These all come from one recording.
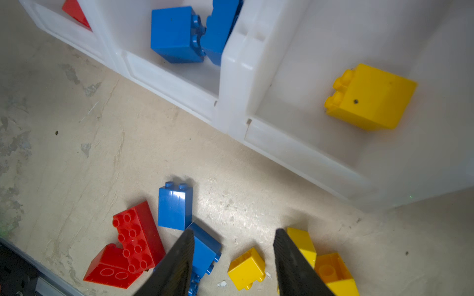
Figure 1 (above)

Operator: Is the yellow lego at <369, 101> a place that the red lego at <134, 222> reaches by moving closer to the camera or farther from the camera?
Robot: closer
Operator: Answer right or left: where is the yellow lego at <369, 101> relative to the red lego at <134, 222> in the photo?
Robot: right
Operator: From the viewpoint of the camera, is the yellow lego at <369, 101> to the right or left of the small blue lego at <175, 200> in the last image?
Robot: right
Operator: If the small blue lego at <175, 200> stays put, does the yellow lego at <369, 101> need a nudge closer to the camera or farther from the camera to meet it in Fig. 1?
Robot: farther
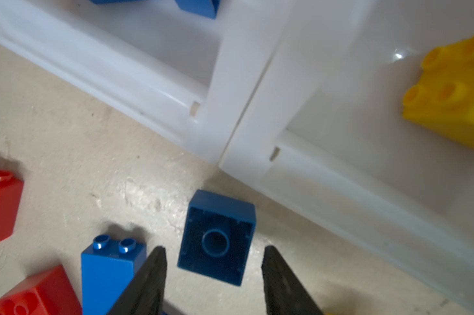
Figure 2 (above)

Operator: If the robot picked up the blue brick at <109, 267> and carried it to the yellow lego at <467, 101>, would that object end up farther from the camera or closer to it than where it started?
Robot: closer
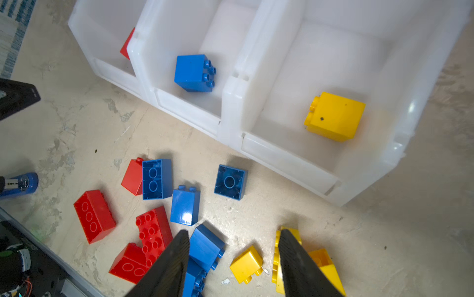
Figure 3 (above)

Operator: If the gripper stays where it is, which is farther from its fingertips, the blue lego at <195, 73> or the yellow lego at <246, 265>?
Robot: blue lego
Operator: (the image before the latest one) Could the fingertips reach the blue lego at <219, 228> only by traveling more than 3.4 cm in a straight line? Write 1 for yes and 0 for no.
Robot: 0
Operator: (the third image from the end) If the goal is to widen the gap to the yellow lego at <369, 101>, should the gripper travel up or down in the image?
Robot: down
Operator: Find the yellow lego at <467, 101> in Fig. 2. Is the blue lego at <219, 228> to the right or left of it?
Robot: left
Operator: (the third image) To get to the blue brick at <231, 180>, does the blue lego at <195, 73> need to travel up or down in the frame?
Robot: down
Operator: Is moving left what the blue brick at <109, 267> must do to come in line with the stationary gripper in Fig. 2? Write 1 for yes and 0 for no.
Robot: 0
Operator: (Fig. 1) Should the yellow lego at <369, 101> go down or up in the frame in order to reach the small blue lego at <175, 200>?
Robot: down
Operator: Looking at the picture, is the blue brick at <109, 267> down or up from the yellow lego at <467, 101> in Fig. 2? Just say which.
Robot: down
